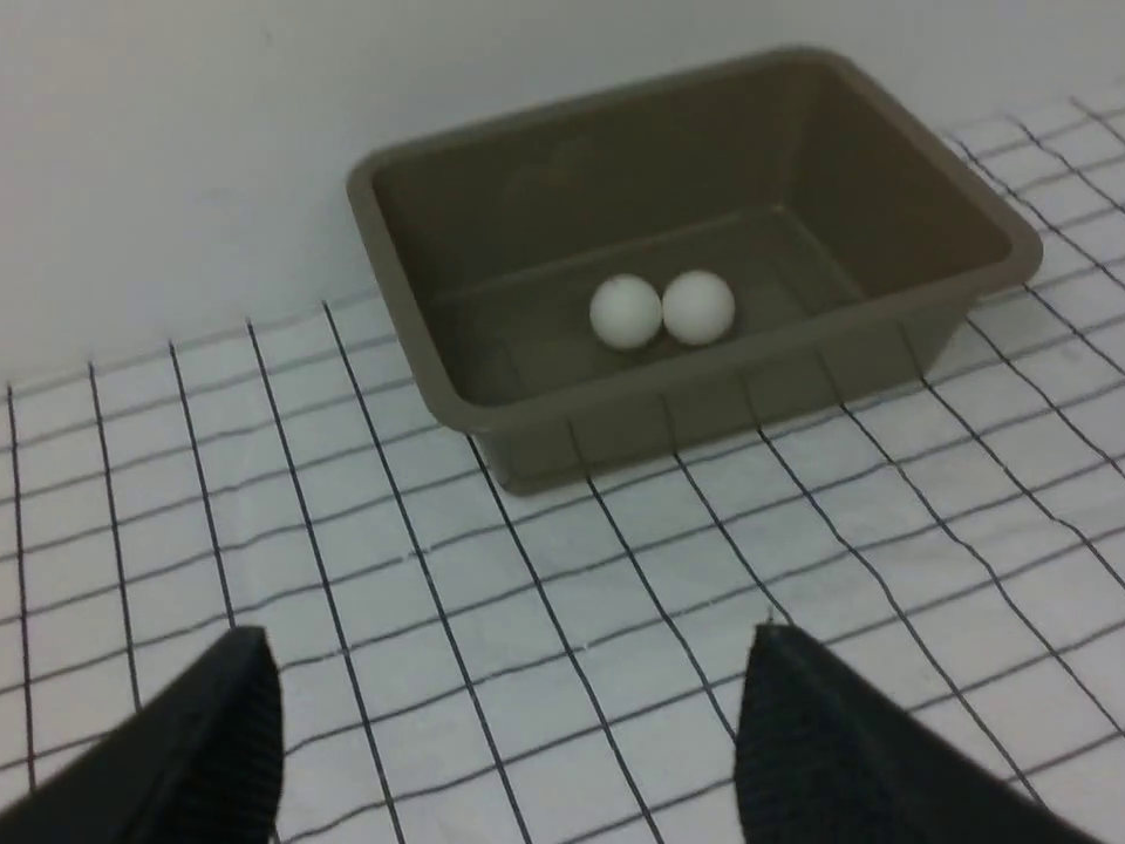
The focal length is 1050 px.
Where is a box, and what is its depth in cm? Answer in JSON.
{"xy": [745, 168], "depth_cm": 63.6}
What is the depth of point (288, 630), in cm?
48.0
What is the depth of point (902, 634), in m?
0.459
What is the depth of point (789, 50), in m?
0.603
